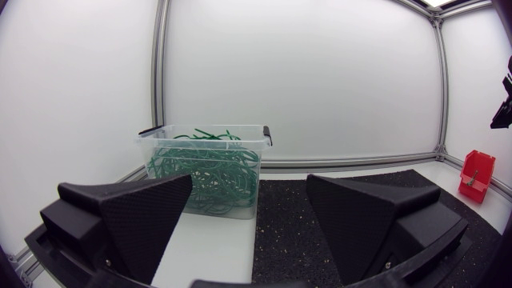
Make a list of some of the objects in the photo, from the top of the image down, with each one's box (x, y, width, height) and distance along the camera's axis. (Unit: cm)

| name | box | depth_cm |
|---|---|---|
| clear plastic bin | [138, 125, 134, 94] | 31.8 |
| green cable | [146, 129, 114, 85] | 33.0 |
| black mat | [252, 170, 249, 117] | 25.6 |

